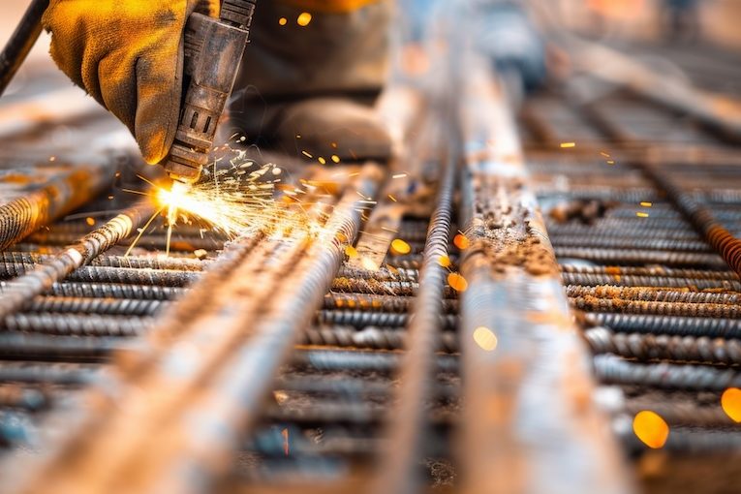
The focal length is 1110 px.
Relative to the camera, the ribbed rebar rod at [651, 294] sits at a depth of 0.89 m.
